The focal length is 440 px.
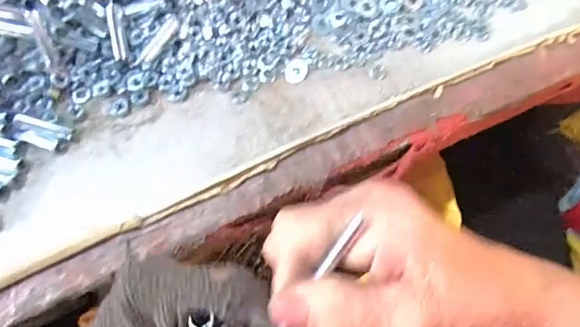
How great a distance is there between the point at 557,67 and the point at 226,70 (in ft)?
0.900

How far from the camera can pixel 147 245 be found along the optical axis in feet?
1.110

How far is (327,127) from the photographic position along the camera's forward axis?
13.81 inches

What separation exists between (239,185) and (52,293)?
151 millimetres

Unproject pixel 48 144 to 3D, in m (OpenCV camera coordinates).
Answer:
(-0.187, -0.015, 0.358)

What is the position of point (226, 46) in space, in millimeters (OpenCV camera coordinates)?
(-53, -99, 376)

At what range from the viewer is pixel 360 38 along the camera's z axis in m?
0.370

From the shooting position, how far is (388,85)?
35.7 cm

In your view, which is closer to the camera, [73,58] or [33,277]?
[33,277]

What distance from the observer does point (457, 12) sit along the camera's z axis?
370 mm

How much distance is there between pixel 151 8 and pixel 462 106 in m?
0.267

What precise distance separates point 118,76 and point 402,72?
23.3cm

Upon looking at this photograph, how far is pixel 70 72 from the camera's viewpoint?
376mm

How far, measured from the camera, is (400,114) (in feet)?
1.149

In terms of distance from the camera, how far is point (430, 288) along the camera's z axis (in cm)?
17.7

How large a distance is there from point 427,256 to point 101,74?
310 mm

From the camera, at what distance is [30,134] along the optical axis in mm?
361

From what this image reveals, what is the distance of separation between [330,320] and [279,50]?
25.4cm

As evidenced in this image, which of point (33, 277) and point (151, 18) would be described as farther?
point (151, 18)

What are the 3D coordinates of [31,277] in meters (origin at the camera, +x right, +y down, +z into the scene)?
(-0.184, 0.082, 0.333)
